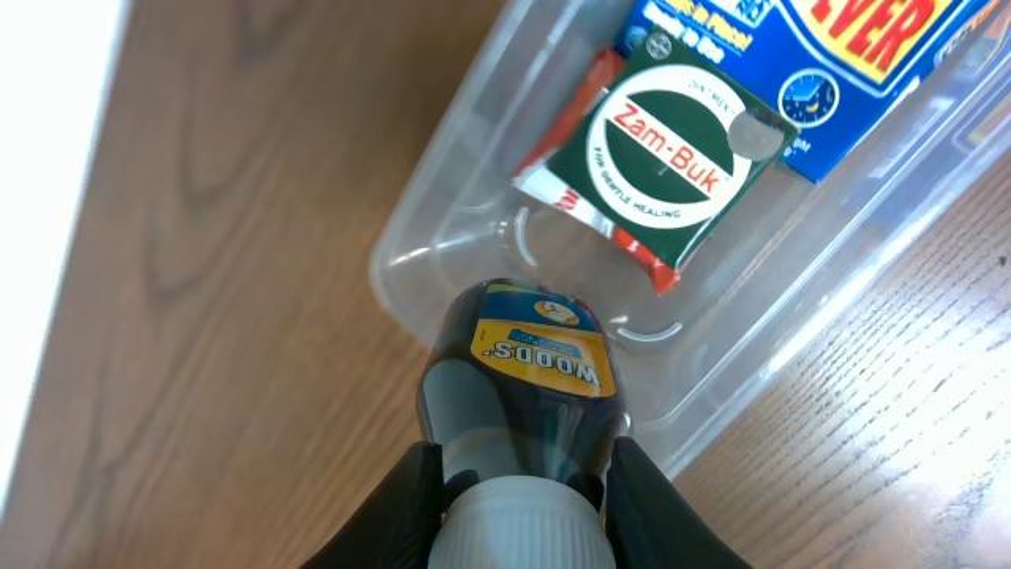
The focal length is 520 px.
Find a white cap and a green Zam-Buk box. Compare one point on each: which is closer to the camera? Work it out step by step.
White cap: pixel (522, 522), depth ≈ 7.6 cm
Green Zam-Buk box: pixel (680, 139), depth ≈ 17.8 cm
Compare the depths: 7.6 < 17.8
Closer to the camera: white cap
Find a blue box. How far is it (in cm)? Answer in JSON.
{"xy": [830, 57], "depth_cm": 18.9}
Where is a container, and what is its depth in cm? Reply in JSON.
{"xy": [809, 237], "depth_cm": 23.2}
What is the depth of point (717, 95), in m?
0.175
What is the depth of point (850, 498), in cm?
24.5
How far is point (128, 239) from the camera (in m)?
0.380
